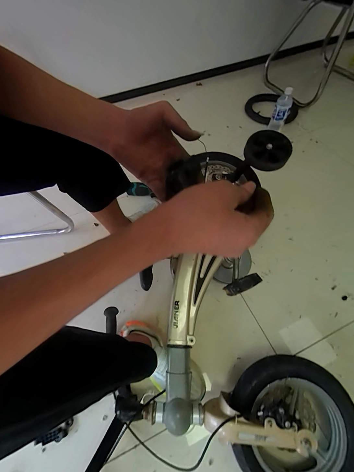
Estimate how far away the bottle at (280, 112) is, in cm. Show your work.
Edge pixels: (290, 86), (274, 130)
True span ≈ 23.6 cm
Apparent span = √((290 − 274)² + (130 − 86)²) = 47 px
Focal length ≈ 200 px
Depth = focal length × true span / apparent span = 200 × 23.6 / 47 = 100.4 cm
